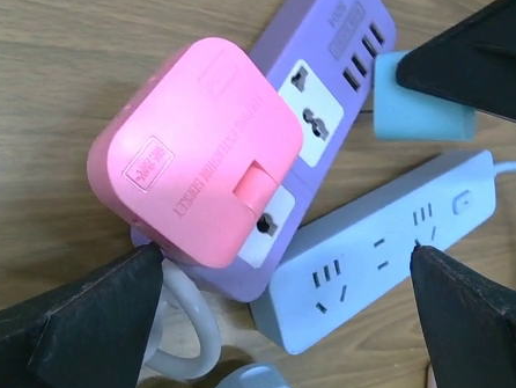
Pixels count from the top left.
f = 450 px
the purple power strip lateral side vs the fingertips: right
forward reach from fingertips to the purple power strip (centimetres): 10.8
